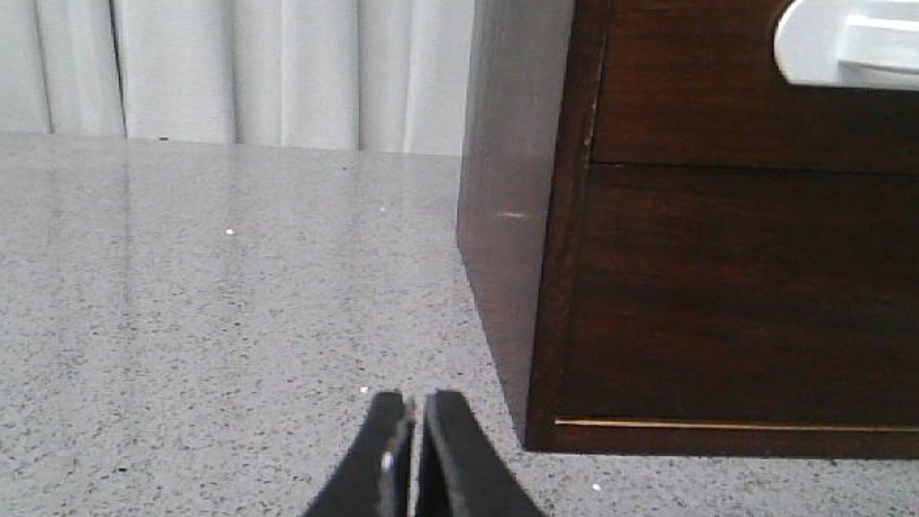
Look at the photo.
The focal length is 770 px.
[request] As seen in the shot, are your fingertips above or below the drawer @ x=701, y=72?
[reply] below
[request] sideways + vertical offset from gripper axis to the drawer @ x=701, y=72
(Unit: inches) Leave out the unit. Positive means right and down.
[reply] +3.8, -1.2
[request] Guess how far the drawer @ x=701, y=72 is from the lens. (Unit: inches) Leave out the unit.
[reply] 10.1
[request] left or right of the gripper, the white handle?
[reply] right
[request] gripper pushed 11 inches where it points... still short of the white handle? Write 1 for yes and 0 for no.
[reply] 0
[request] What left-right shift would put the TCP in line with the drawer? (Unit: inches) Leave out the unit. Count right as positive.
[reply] +3.8
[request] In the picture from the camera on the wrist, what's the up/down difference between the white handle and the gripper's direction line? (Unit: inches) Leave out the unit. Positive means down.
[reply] -1.6
